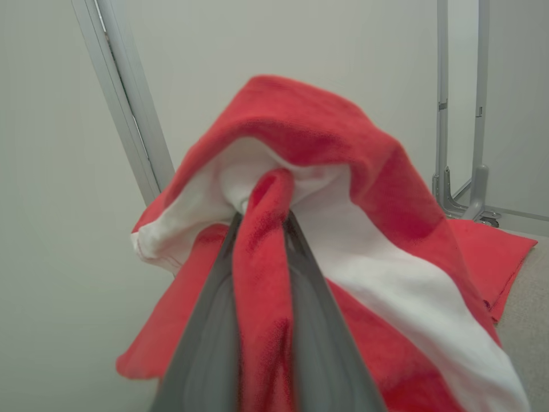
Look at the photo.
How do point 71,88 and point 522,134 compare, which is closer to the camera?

point 71,88

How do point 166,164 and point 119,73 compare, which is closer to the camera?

point 119,73

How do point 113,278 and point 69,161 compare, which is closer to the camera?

point 69,161

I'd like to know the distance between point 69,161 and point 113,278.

205 millimeters

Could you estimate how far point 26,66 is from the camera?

346 millimeters

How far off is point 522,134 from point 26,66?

1083 millimeters

